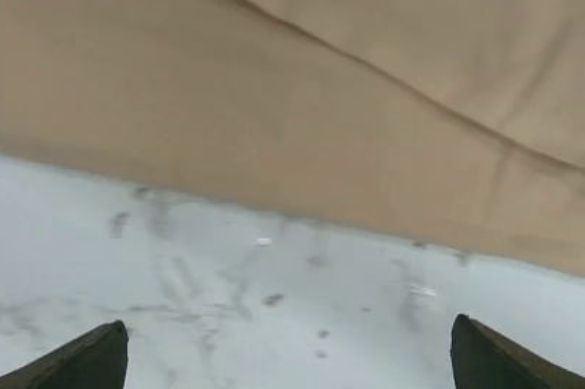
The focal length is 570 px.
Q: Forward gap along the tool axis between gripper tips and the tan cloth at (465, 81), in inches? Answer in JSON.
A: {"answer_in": 6.5}
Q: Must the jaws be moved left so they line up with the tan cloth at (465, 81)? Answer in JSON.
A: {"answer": false}
